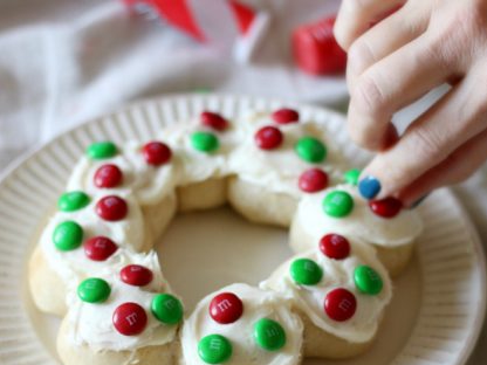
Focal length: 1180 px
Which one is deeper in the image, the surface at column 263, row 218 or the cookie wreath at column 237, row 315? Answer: surface at column 263, row 218
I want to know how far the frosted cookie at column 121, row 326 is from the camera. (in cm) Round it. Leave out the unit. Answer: 46
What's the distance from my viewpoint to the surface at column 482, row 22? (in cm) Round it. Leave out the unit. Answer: 43
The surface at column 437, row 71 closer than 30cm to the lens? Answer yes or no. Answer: no
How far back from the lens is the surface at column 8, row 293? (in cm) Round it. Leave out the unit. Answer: 51
